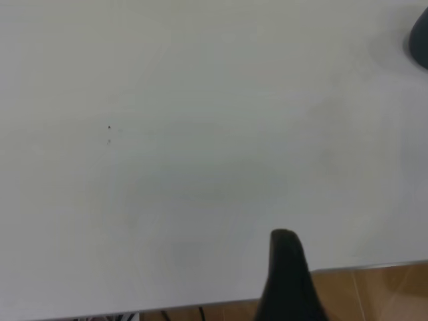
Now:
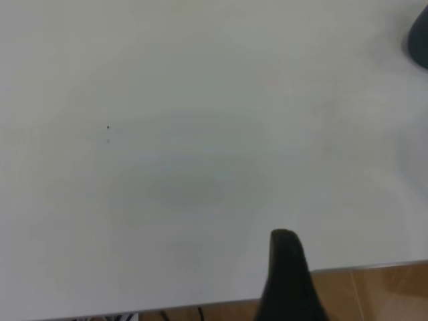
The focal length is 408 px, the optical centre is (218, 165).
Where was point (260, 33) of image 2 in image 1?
[261, 34]
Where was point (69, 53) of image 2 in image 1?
[71, 54]
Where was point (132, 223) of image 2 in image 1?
[133, 223]
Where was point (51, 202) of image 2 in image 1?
[52, 202]
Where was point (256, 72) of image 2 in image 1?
[257, 73]
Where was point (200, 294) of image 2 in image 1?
[200, 294]
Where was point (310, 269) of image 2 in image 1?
[310, 269]
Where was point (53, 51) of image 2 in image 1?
[55, 51]
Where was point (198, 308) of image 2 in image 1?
[200, 308]
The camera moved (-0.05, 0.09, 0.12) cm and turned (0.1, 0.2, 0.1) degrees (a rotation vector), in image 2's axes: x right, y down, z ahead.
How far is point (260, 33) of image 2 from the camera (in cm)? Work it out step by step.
Same point in image 1: (261, 34)
Lens distortion: small
Without the rotation = (261, 34) rotated by (-0.1, -0.2, -0.1) degrees = (259, 35)
Shift in y = 35 - 33 = 2 px, too small to triangulate
Estimated depth ≈ 62.1 cm
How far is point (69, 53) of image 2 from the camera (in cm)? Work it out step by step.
Same point in image 1: (71, 54)
Lens distortion: small
Without the rotation = (71, 54) rotated by (-0.1, -0.2, -0.1) degrees = (69, 55)
Shift in y = 55 - 53 = 2 px, too small to triangulate
Estimated depth ≈ 59.5 cm
